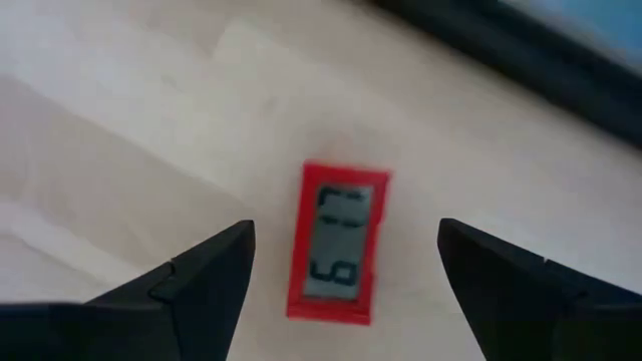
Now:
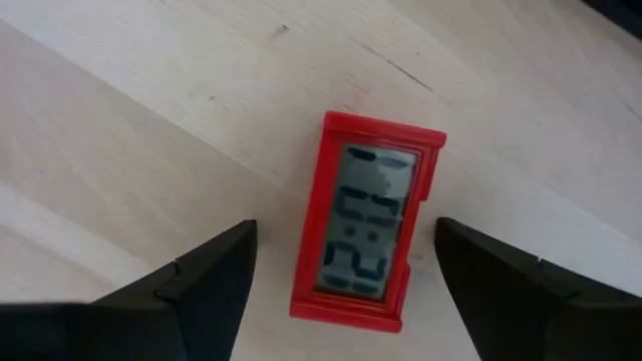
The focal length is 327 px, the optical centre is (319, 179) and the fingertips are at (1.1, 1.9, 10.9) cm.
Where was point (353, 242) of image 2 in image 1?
[330, 257]
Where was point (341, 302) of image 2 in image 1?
[325, 304]
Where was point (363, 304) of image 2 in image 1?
[341, 304]
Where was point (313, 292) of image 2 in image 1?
[303, 297]
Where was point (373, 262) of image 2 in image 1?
[346, 272]
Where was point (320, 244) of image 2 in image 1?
[306, 260]
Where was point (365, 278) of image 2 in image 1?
[341, 284]
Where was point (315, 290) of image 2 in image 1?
[305, 296]
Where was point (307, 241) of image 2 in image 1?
[293, 257]
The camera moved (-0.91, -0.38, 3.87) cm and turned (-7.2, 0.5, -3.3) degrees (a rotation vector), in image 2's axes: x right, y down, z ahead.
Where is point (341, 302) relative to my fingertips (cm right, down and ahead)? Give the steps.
In image 1: (325, 304)
Lens distortion: small
Without the rotation = (325, 304) rotated by (7.2, -0.5, 3.3) degrees = (316, 259)
Shift in y = 259 − 302 = -43 px
Pixels from centre = 259 − 179 = 80 px
Depth = (focal length × move down − pixels from centre × move ahead) ÷ shift = (327 × (-0.38) − 80 × 3.87) ÷ (-43) = (-124.26 − 309.6) ÷ (-43) = -433.86 ÷ (-43) = 10.1 cm
Right of the camera = (x − centre x) × depth ÷ focal length = (341 − 319) × 10.1 ÷ 327 = 0.7 cm
Down from the camera = (y − centre y) × depth ÷ focal length = (302 − 179) × 10.1 ÷ 327 = 3.8 cm
From the fingertips = (right, down, depth) − fingertips = (0.7, 3.8, 10.1) − (1.1, 1.9, 10.9) = (-0.4, 1.9, -0.8) cm
Would the fingertips close on that exact spot? maybe
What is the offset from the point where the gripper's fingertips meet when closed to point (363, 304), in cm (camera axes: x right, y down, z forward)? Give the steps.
In image 1: (341, 304)
Lens distortion: small
Without the rotation = (341, 304) rotated by (7.2, -0.5, 3.3) degrees = (332, 260)
Shift in y = 260 − 304 = -44 px
Pixels from centre = 260 − 179 = 81 px
Depth = (focal length × move down − pixels from centre × move ahead) ÷ shift = (327 × (-0.38) − 81 × 3.87) ÷ (-44) = (-124.26 − 313.47) ÷ (-44) = -437.73 ÷ (-44) = 9.9 cm
Right of the camera = (x − centre x) × depth ÷ focal length = (363 − 319) × 9.9 ÷ 327 = 1.3 cm
Down from the camera = (y − centre y) × depth ÷ focal length = (304 − 179) × 9.9 ÷ 327 = 3.8 cm
From the fingertips = (right, down, depth) − fingertips = (1.3, 3.8, 9.9) − (1.1, 1.9, 10.9) = (0.2, 1.9, -1.0) cm
Would the fingertips close on that exact spot? maybe
